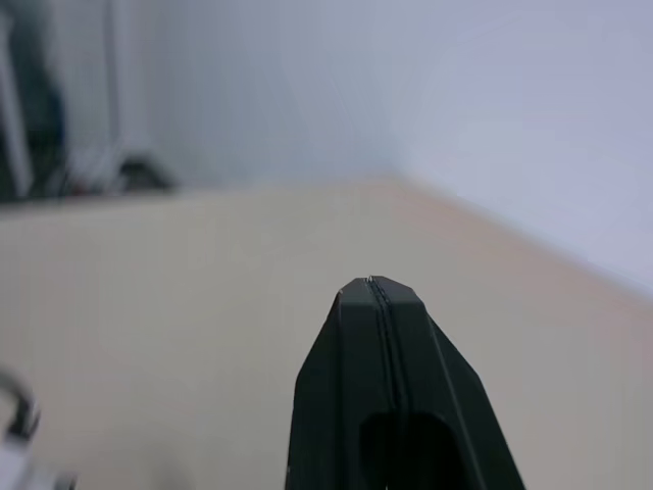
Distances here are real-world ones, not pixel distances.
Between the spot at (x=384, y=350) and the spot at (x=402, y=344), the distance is 4mm.
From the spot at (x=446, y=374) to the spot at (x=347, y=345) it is 17mm.
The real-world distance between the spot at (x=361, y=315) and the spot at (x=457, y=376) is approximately 19mm.
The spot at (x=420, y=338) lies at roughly 70mm from the camera.
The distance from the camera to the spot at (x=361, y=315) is 73mm.
